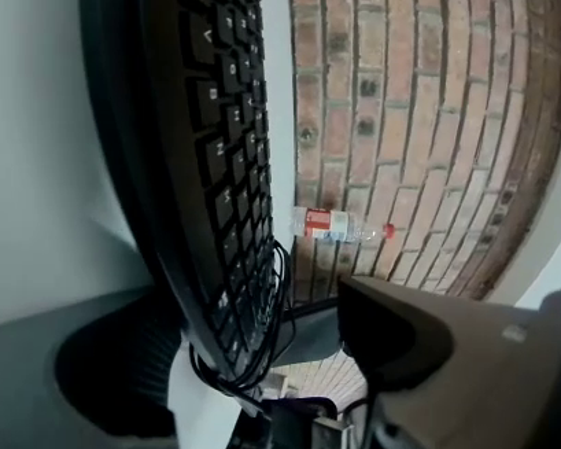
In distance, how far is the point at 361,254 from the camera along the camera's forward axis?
26.08 inches

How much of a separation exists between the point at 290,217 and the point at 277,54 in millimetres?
362

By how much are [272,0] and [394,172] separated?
1.498ft

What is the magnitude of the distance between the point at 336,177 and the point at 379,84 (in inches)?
9.64

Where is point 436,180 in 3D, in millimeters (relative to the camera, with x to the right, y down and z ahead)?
(409, -98, 472)

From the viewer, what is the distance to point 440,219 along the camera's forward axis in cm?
53.5

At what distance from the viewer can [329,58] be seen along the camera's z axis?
355mm

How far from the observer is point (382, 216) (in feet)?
1.85

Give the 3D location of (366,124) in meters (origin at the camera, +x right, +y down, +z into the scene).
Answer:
(0.205, -0.223, 0.427)

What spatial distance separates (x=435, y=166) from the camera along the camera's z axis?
1.484ft

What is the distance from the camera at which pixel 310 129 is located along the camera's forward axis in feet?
1.51

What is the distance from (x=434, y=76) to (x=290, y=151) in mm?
373

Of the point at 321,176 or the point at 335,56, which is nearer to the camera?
the point at 335,56

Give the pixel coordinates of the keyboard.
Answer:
[205,111]

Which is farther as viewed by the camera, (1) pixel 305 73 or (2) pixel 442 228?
(2) pixel 442 228

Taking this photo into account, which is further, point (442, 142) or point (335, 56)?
point (442, 142)

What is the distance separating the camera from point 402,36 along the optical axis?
296 mm

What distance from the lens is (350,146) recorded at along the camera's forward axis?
0.47 metres
